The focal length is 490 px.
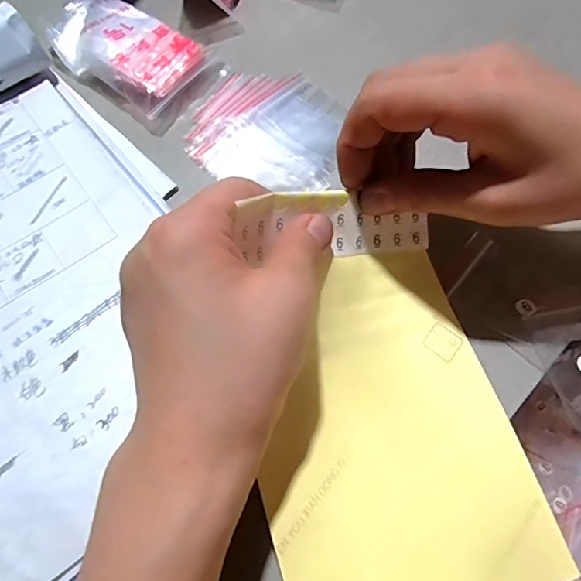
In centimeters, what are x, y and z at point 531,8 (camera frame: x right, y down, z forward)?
(18.1, -21.2, 36.3)

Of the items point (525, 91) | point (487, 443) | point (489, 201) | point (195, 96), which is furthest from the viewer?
point (195, 96)

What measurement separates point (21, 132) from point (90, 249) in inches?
3.84

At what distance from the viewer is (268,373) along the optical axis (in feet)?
0.569

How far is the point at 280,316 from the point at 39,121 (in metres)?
0.234

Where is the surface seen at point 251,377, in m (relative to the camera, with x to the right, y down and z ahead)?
(-0.014, 0.030, 0.171)

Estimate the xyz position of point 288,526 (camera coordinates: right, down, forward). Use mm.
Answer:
(-1, 100, 211)

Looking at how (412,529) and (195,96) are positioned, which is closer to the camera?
(412,529)

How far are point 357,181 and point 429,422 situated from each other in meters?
0.123

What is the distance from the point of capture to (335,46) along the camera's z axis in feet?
1.167

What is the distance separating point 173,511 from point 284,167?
0.687 ft

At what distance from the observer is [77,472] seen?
0.755 feet

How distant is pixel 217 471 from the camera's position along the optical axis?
0.537 feet

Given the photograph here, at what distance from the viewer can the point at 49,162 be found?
0.984 feet

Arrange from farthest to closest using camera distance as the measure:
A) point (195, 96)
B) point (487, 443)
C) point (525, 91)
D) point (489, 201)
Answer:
point (195, 96)
point (487, 443)
point (489, 201)
point (525, 91)

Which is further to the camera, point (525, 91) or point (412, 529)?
point (412, 529)

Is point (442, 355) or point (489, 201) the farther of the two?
point (442, 355)

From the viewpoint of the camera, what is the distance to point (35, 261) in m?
0.275

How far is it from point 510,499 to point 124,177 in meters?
0.269

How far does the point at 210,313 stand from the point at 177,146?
0.184 metres

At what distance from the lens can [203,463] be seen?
16.3 cm

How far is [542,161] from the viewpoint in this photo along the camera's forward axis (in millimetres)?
192

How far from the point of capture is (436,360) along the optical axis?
25.1 cm
